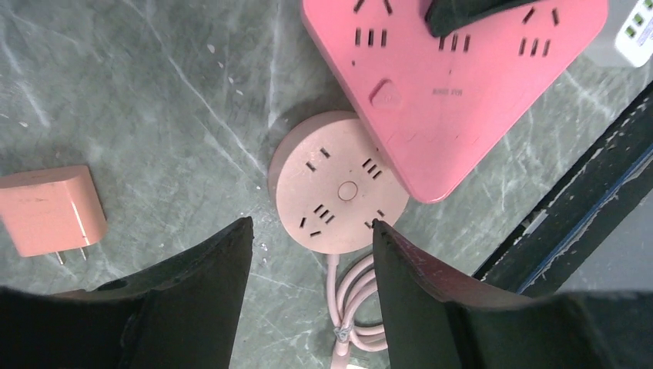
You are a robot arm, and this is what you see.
Projected onto the approach axis, the distance from the fingertips to the white power strip at pixel column 620, row 48 comes to 17 cm.
In this image, the depth of the small pink plug at pixel column 51, row 207 is roughly 18 cm.
The side offset from the fingertips to the white power strip at pixel column 620, row 48 works out to 23 cm to the right.
